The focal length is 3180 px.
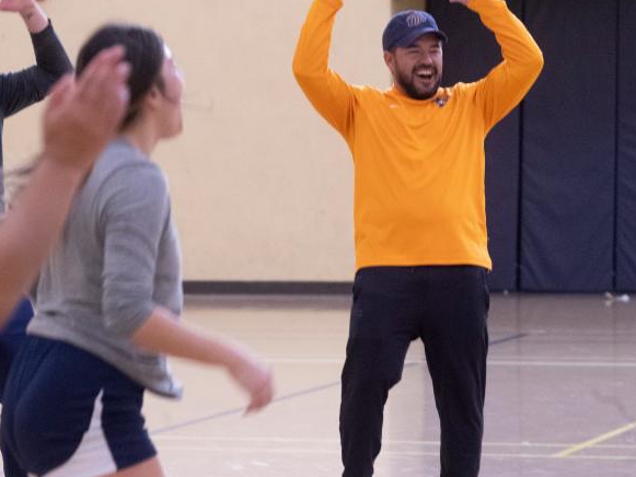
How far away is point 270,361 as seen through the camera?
2301cm

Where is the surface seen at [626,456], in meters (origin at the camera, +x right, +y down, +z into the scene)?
(1.46, 1.03, 14.99)

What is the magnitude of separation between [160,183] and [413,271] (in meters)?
4.97

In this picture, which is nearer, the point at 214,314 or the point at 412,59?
the point at 412,59

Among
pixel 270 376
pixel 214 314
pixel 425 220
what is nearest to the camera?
pixel 270 376

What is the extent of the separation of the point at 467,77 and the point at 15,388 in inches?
1175

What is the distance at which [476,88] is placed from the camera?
37.6 ft

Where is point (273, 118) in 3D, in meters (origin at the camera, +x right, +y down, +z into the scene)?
(-0.48, -1.29, 34.32)

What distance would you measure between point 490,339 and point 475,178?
1454 centimetres

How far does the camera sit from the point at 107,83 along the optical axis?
150 inches

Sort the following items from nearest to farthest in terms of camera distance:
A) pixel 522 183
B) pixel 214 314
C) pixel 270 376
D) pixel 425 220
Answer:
pixel 270 376, pixel 425 220, pixel 214 314, pixel 522 183

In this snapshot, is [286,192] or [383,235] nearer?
[383,235]

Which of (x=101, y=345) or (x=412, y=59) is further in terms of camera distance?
(x=412, y=59)

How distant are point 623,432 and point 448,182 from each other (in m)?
5.46

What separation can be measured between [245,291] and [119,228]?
28.9 metres

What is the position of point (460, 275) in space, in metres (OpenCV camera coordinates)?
(0.50, 0.13, 11.15)

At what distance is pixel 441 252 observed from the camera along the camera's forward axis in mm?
11142

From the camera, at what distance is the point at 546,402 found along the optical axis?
18.8 meters

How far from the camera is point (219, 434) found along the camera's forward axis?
16.5 meters

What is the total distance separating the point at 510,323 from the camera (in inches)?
1144

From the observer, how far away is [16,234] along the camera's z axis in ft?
12.4

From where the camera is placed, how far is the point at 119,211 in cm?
610

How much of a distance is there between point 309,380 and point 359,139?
31.6 feet
